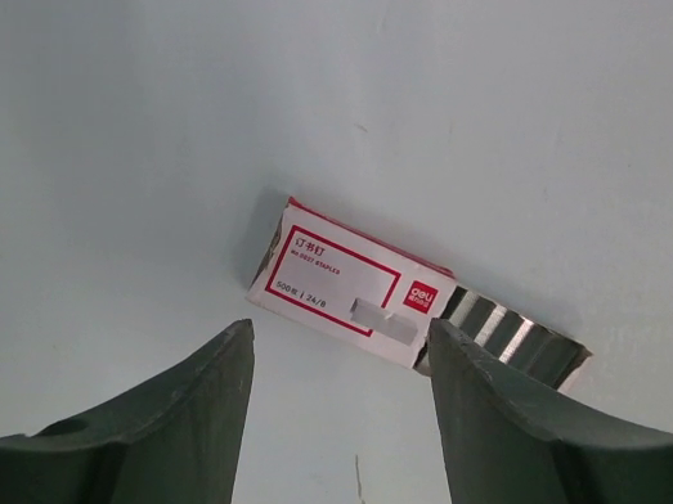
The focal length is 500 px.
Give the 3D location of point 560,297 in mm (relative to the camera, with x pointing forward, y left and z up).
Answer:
(194, -87, -18)

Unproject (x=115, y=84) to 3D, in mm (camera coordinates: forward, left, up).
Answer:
(174, 76, 58)

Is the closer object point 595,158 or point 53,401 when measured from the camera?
point 595,158

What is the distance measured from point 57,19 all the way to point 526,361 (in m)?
0.207

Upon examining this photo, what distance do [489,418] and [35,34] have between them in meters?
0.184

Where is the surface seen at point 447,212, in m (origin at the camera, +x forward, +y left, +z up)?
(0.186, -0.041, 0.014)

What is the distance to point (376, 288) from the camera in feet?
0.596

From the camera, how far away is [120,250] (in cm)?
18.8

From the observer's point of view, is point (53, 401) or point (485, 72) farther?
point (53, 401)

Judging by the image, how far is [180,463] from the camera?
8.4 cm

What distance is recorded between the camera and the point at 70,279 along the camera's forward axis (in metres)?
0.190

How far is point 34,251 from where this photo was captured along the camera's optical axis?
0.614 feet

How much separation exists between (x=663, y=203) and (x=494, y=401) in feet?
0.478

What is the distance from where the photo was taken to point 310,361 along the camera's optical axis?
19.9cm

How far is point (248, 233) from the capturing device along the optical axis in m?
0.187

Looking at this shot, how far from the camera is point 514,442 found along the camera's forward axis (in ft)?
0.241

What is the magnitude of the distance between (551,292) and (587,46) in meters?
0.089

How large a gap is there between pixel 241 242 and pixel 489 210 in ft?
0.304

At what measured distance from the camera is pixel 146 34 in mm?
170

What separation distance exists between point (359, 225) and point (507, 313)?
0.215 feet

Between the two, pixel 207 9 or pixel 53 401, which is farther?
pixel 53 401
